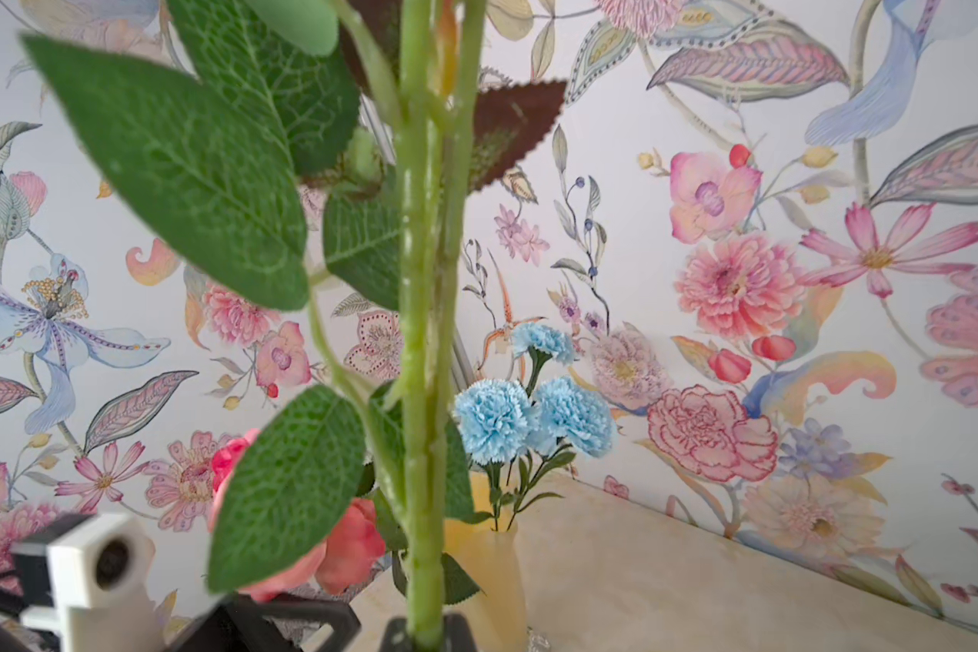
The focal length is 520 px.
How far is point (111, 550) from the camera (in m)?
0.234
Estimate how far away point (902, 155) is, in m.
0.378
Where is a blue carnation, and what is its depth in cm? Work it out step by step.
Pixel: (495, 412)
Edge pixels: (484, 380), (510, 460)
Span in the image = √((510 - 484)² + (460 - 380)²) = 84 px
Actual span ≈ 6.5 cm
Depth = focal length · actual span / span in the image = 520 · 6.5 / 84 = 40.2 cm
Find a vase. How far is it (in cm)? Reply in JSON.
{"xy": [515, 650], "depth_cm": 60.7}
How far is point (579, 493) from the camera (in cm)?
85.9
